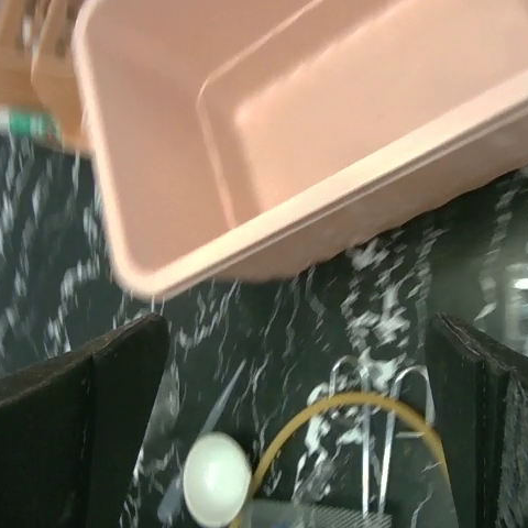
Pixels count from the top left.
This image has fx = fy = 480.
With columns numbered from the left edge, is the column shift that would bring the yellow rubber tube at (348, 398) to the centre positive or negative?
negative
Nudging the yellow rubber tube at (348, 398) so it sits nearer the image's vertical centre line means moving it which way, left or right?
left
